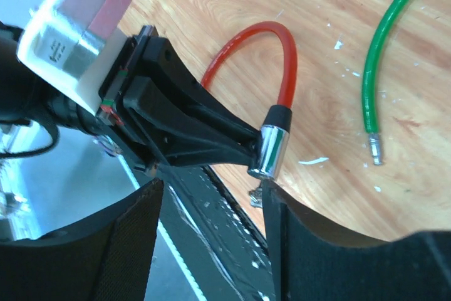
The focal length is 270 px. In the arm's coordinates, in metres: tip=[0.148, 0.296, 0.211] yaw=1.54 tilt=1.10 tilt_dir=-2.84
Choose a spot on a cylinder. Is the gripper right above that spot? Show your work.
Cylinder: at (272, 150)
Going straight down, the gripper lands at: (309, 185)
Offset right in the picture ≈ 0.006 m (measured in the arm's xy plane; from this camera angle, the point appears left of the landing spot)
Offset up in the picture ≈ 0.026 m
Picture right, in the arm's axes = (cos(yaw), sin(yaw)) = (cos(1.54), sin(1.54)) = (0.031, 1.000)
Picture up, in the arm's axes = (-sin(yaw), cos(yaw)) = (-1.000, 0.031)
Move = offset right × picture right + offset up × picture up = 0.006 × (0.031, 1.000) + 0.026 × (-1.000, 0.031) = (-0.026, 0.007) m
New position = tip + move = (0.148, 0.296) + (-0.026, 0.007) = (0.122, 0.303) m
Distance to move = √((-0.026)² + 0.007²) = 0.027 m
Lined up (within 0.02 m)? 0.027 ≥ 0.02, so no
